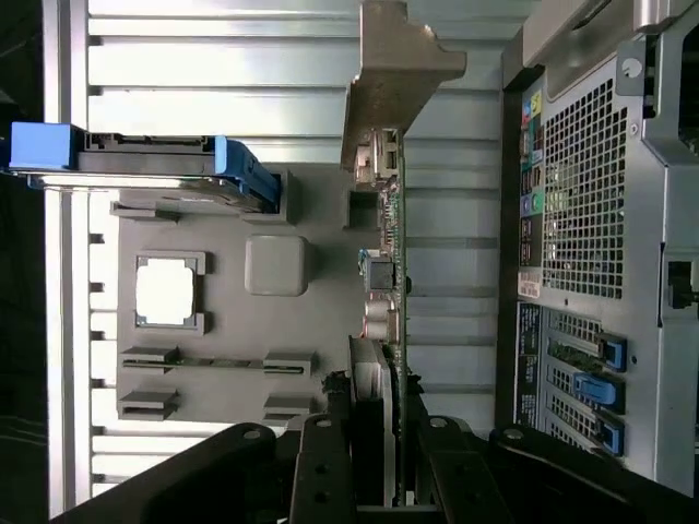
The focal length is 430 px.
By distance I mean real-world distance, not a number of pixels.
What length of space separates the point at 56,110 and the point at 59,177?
20.8cm

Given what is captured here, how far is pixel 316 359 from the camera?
345mm

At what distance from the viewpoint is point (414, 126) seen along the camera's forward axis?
342 millimetres

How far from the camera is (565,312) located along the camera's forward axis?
26.5 cm

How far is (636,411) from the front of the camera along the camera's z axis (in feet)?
0.631

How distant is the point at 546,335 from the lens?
324mm

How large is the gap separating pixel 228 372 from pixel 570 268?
0.803ft

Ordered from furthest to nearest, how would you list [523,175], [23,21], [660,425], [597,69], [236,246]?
[23,21] → [236,246] → [523,175] → [597,69] → [660,425]

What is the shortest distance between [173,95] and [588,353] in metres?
0.356

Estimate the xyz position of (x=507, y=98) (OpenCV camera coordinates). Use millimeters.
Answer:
(121, -129, 325)

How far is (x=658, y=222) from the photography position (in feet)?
0.592

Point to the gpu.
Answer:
[392, 278]

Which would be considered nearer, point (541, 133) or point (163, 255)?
point (541, 133)

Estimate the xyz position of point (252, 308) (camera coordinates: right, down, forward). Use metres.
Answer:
(-0.076, 0.033, 0.344)

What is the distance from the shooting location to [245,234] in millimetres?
342

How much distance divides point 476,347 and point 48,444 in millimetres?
367

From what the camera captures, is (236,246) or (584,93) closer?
(584,93)

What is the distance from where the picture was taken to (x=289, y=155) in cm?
34.6
